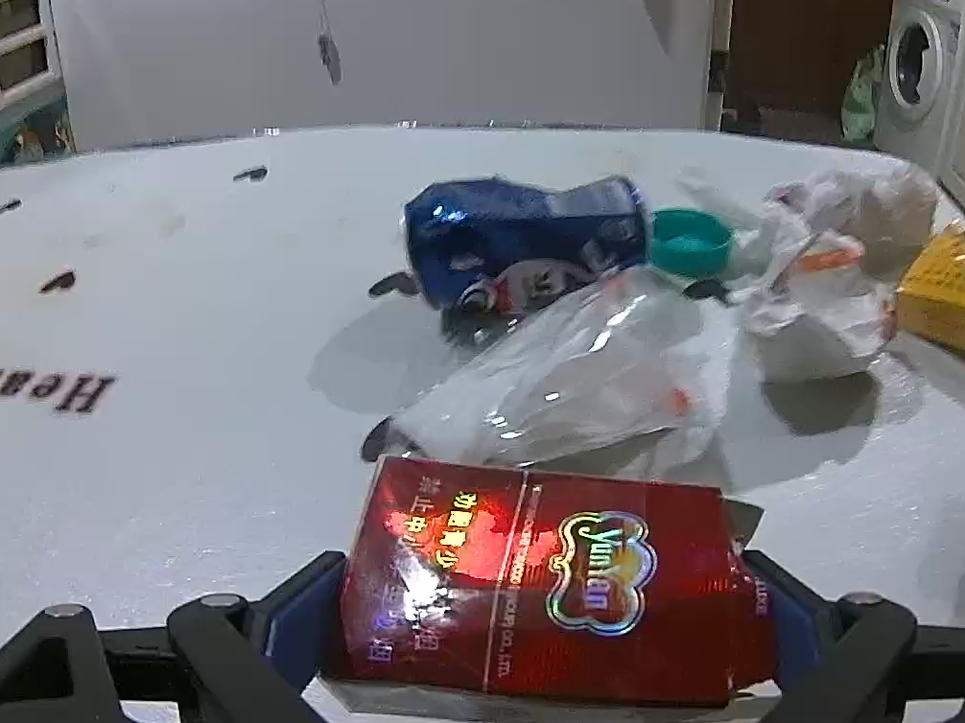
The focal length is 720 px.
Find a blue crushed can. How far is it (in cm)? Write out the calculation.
Position in the image: (487, 244)
Opposite edges: (407, 246), (647, 244)
Size in pixels = √((647 − 407)² + (246 − 244)²) = 240 px
Real size ≈ 10.3 cm
Distance = focal length × real size ÷ size in pixels = 720 × 10.3 ÷ 240 = 30.9 cm
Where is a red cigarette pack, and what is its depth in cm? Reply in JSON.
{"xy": [482, 577], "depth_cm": 12.7}
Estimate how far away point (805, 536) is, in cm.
23.2
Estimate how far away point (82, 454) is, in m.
0.26
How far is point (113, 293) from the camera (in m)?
0.36
